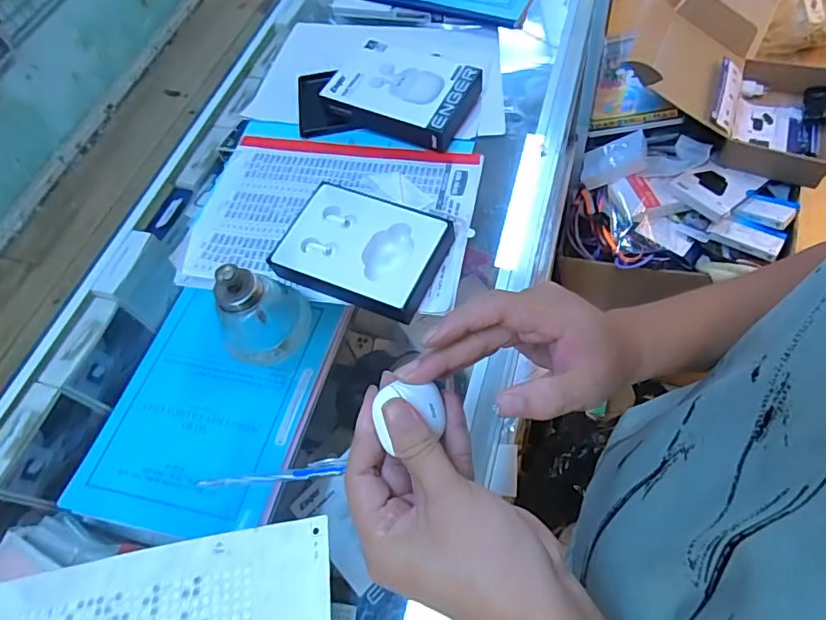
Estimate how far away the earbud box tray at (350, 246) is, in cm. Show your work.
Opposite edges: (292, 222), (436, 276)
True span: about 15.6 cm
Apparent span = sqrt((436 - 292)^2 + (276 - 222)^2) = 154 px
Focal length: about 520 px
Depth = focal length * true span / apparent span = 520 * 15.6 / 154 = 52.7 cm
